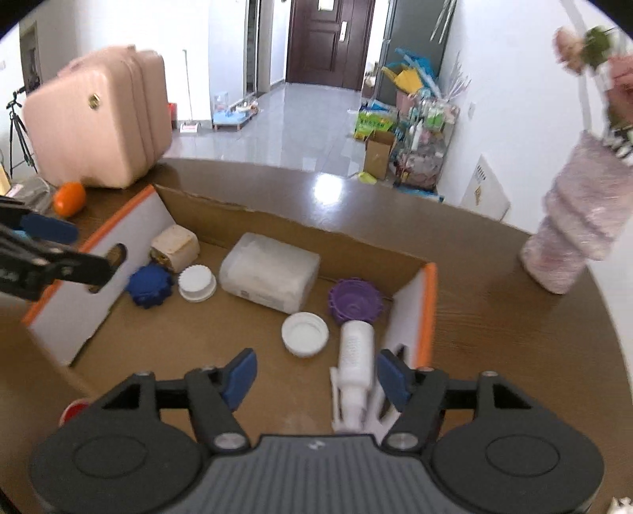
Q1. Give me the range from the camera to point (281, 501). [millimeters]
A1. About 40 millimeters.

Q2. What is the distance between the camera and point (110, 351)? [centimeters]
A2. About 23.6 centimeters.

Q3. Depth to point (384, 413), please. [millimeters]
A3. About 201 millimeters.

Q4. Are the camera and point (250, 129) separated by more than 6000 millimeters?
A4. No.

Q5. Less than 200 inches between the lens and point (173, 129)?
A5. Yes.

